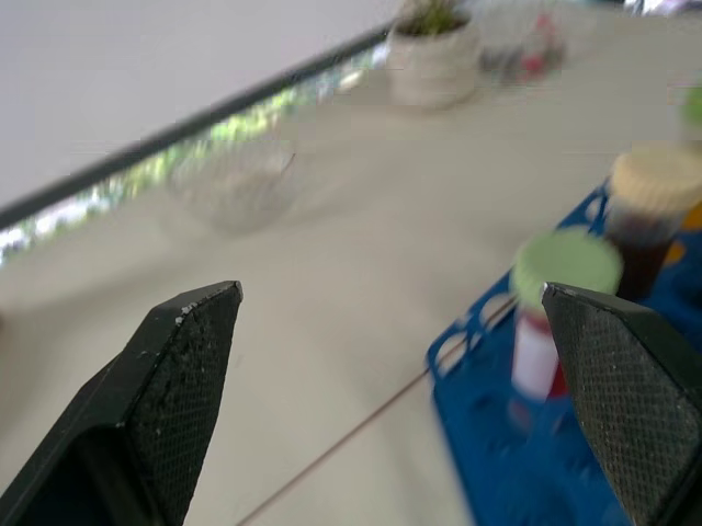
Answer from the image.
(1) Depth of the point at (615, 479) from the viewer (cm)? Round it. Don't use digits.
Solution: seven centimetres
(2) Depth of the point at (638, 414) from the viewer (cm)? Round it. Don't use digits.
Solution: seven centimetres
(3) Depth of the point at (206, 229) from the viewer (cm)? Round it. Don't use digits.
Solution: forty-one centimetres
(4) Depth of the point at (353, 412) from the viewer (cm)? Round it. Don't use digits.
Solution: twenty-five centimetres
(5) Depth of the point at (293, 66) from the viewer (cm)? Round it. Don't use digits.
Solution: sixty-eight centimetres
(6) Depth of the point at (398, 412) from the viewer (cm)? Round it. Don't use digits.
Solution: twenty-five centimetres
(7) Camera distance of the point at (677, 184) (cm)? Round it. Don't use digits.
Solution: seventeen centimetres
